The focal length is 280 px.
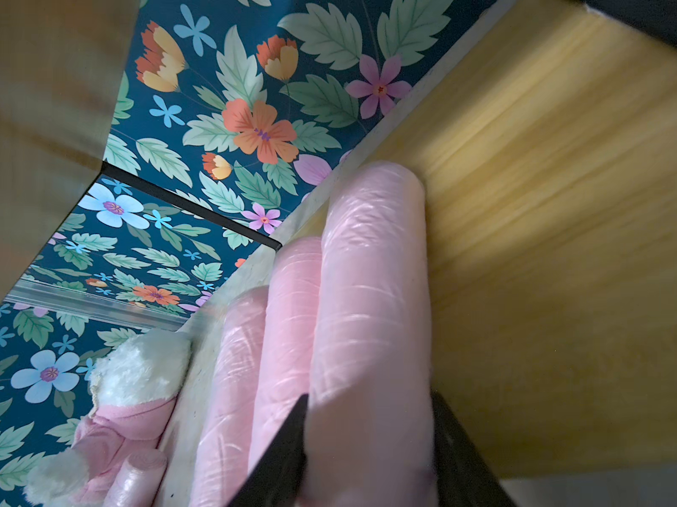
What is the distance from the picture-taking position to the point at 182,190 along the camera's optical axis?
0.399m

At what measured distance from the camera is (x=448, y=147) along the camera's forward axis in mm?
157

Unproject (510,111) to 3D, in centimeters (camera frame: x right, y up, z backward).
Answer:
(8.4, 6.5, -13.1)

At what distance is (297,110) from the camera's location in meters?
0.296

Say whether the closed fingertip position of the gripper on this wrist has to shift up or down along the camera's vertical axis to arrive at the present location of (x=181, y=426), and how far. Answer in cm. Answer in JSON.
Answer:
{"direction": "down", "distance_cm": 16.5}

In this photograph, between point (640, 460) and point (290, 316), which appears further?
point (290, 316)

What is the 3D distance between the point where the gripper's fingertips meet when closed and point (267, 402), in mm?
48

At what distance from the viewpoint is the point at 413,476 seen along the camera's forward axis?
2.72 inches

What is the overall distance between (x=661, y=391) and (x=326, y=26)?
0.942ft

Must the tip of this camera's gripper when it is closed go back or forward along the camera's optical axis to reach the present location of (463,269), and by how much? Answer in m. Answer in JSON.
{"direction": "forward", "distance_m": 0.027}

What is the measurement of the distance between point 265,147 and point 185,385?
1.181 feet

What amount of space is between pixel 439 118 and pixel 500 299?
4.63 inches

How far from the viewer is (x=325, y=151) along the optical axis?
333 millimetres

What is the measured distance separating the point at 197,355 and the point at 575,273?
20.08 inches

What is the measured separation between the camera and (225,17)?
0.793ft

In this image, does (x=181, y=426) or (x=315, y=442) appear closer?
(x=315, y=442)

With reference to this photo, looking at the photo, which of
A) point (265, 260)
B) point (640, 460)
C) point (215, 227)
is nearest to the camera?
point (640, 460)

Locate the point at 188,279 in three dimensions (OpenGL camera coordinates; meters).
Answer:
(-0.291, -0.047, -0.587)

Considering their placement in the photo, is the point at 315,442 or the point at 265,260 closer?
the point at 315,442

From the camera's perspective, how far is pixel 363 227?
0.369ft

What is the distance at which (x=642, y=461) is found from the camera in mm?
65

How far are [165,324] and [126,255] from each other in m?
0.255

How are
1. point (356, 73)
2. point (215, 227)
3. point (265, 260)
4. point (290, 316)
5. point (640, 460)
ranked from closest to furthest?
point (640, 460), point (290, 316), point (356, 73), point (265, 260), point (215, 227)

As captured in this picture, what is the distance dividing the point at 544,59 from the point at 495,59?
0.033 meters

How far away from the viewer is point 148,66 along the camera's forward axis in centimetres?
28.1

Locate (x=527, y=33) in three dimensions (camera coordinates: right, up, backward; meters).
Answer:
(0.100, 0.109, -0.140)

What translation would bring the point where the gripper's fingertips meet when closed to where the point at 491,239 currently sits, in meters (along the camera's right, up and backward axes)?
(0.056, 0.054, -0.020)
